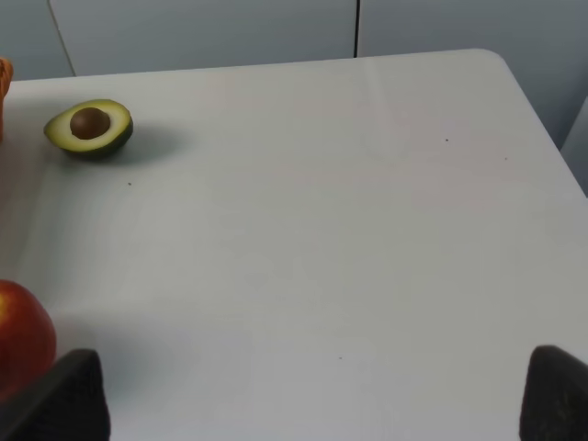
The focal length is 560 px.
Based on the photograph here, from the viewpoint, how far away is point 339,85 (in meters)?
0.649

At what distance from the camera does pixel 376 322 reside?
0.429 meters

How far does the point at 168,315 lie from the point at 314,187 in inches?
7.25

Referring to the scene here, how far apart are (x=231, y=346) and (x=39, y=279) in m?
0.174

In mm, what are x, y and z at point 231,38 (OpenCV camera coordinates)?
(-90, -258, 790)

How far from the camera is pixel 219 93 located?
64.2 cm

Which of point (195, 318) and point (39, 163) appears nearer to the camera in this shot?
point (195, 318)

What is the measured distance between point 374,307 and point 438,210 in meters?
0.125

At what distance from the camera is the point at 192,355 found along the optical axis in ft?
1.352

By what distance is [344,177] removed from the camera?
541mm

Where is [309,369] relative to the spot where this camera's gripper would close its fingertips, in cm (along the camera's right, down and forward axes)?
(0.7, 7.7, 28.3)

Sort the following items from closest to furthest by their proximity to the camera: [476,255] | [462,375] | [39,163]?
[462,375] < [476,255] < [39,163]

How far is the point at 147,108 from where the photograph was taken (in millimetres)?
623

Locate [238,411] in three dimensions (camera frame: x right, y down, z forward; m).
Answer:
(-0.039, 0.129, 0.383)

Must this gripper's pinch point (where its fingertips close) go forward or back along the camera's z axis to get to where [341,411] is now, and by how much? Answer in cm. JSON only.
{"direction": "forward", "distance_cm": 26.3}

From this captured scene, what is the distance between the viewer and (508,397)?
38.9cm

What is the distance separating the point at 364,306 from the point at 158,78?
391 millimetres

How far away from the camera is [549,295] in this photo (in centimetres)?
44.6

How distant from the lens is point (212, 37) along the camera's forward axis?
78.7cm

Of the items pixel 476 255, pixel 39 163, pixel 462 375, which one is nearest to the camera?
pixel 462 375

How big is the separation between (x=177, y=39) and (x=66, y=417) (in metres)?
0.756

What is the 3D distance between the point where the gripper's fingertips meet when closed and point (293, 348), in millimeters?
301

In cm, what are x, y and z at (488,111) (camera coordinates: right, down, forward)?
(20.8, -11.9, 61.1)

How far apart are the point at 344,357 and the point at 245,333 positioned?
0.252 ft

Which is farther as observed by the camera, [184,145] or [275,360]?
[184,145]

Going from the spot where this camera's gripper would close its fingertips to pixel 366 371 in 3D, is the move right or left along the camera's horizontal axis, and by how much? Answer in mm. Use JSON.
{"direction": "right", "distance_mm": 48}
